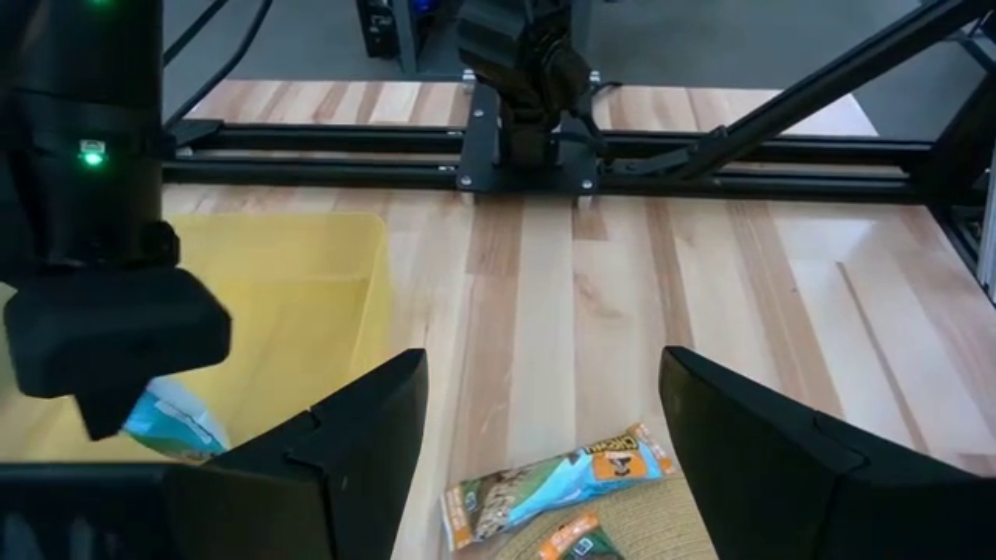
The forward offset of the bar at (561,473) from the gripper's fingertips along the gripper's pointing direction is 13.7 centimetres.
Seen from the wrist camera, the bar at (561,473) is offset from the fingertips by 2.3 centimetres right.
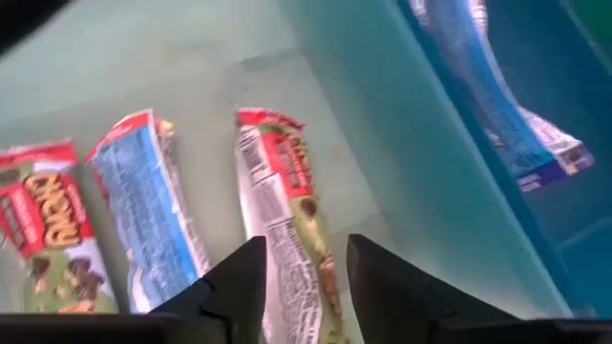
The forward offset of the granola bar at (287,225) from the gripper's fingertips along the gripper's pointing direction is 2.1 centimetres.
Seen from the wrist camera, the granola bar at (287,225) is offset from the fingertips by 0.7 centimetres left.
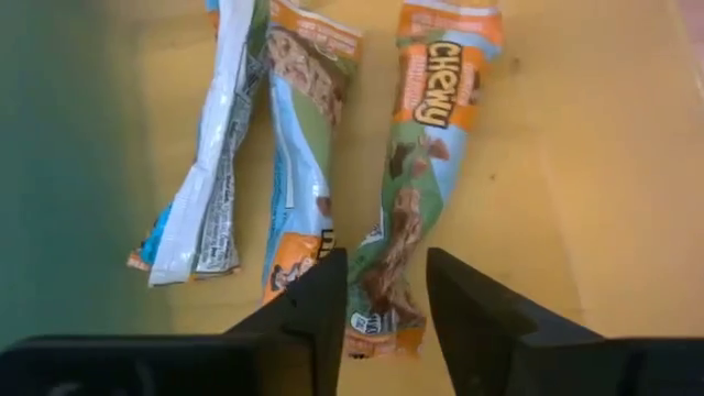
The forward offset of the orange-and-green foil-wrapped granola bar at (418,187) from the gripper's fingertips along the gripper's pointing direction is 1.1 centimetres.
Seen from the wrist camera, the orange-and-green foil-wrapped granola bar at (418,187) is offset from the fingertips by 1.0 centimetres right.
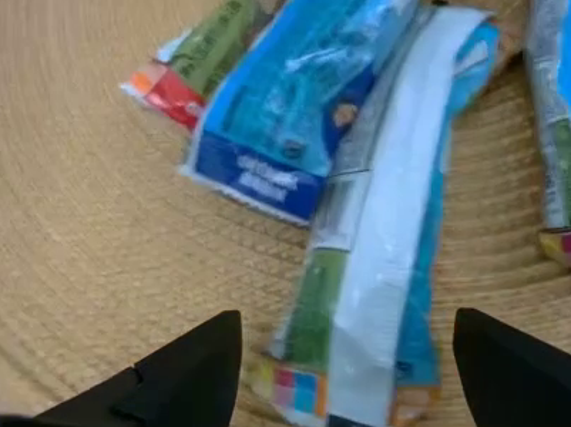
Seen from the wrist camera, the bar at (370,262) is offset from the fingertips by 0.3 centimetres right.
